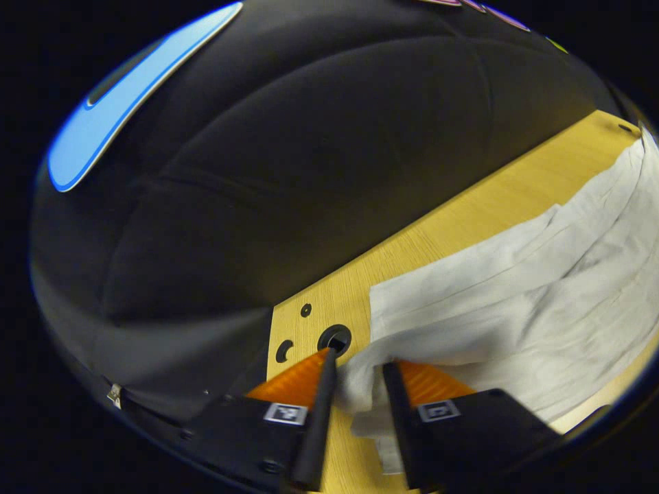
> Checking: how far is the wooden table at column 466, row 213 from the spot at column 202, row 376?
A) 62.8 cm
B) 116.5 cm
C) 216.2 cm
A) 62.8 cm
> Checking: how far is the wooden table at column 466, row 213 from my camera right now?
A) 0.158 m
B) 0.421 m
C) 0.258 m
C) 0.258 m
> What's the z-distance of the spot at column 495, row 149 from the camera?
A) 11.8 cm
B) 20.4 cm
B) 20.4 cm
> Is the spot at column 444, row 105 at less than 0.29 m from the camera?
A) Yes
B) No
A) Yes
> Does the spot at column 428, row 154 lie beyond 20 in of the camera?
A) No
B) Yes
A) No
